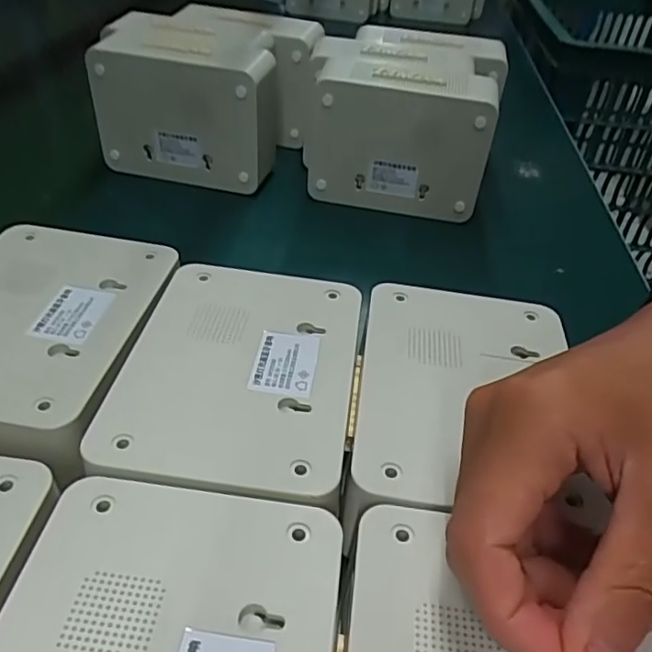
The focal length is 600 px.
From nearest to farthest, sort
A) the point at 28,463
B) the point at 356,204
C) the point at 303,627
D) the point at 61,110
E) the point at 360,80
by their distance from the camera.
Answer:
the point at 303,627
the point at 28,463
the point at 360,80
the point at 356,204
the point at 61,110

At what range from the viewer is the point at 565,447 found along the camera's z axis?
0.168 m

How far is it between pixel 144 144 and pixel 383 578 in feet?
1.358

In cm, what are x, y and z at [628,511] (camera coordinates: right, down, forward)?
(8.7, 5.3, 17.1)

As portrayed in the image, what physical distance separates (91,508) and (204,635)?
0.063 meters

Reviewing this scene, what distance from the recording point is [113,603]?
19.0 cm

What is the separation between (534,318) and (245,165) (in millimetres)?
275

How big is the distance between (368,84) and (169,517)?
13.53 inches

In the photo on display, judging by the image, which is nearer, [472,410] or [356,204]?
[472,410]

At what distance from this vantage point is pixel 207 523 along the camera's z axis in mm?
215

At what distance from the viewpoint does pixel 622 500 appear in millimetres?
173

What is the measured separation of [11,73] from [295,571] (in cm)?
121.9

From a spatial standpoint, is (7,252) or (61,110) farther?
(61,110)

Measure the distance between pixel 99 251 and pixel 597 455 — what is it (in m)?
0.273

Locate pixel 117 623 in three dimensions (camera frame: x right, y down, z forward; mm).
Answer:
(-65, 92, 185)

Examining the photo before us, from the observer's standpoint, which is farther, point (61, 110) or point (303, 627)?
point (61, 110)

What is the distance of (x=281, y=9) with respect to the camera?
1.023 m

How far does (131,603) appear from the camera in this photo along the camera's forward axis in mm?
190

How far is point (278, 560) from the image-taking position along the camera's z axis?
0.207 metres

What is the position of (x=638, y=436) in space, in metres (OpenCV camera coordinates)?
(0.091, 0.032, 0.173)

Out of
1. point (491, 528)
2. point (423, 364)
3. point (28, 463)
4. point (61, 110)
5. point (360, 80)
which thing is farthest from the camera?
point (61, 110)

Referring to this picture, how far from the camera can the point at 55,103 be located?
46.79 inches

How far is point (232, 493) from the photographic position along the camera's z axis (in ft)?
0.737
